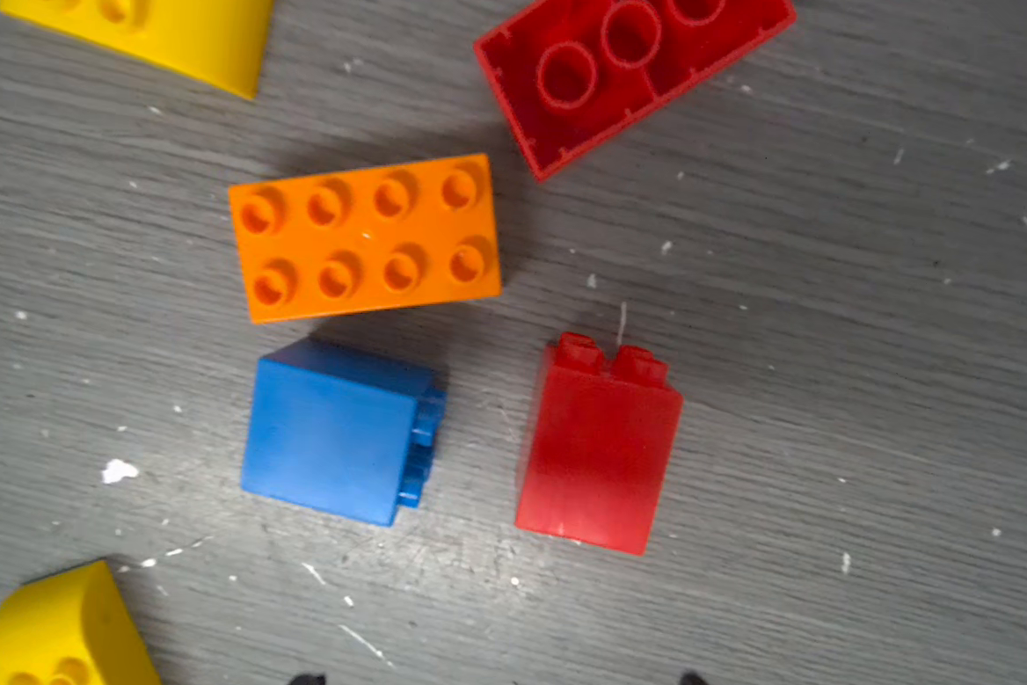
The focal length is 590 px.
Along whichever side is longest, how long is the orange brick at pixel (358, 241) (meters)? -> approximately 0.062 m
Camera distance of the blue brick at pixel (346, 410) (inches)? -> approximately 5.4 in
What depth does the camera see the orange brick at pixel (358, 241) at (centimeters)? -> approximately 14.1 cm
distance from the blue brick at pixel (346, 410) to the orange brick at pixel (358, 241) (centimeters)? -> approximately 3.7 cm
